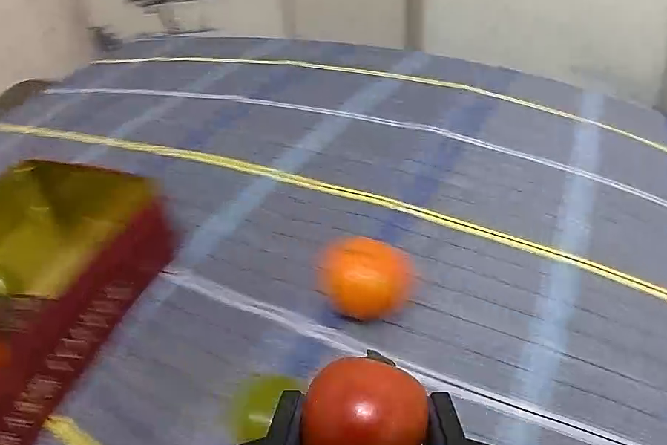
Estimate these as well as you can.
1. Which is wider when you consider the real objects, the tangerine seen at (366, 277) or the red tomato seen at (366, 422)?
the tangerine
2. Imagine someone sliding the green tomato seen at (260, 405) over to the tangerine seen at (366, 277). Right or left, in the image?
right
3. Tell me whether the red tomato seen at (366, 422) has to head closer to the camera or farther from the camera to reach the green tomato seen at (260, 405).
farther
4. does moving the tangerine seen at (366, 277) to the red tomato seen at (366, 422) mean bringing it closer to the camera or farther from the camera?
closer
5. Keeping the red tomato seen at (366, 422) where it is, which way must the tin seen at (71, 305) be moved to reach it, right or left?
right
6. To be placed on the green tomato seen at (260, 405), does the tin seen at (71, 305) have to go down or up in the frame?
down
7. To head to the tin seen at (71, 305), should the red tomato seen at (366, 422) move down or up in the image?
up
